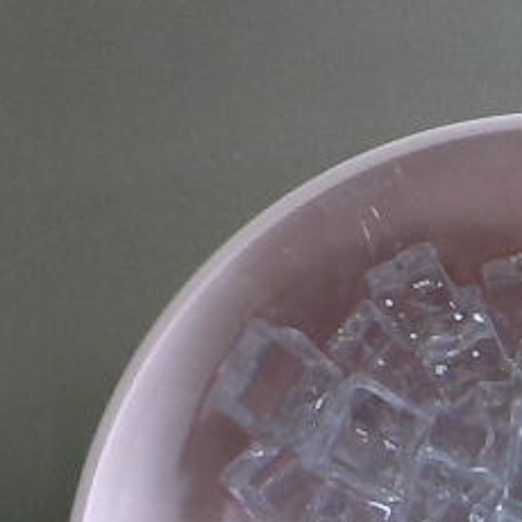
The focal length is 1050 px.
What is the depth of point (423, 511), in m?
0.249
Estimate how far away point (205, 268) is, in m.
0.216
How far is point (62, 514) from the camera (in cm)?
30.4
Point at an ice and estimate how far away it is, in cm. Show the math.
Pixel: (271, 384)
Endpoints: (245, 427), (303, 337)
Size in the image = √((303 - 245)² + (427 - 337)²) = 107 px
Physical size ≈ 2.7 cm
Depth = focal length × physical size / size in the image = 1050 × 2.7 / 107 = 26.5 cm
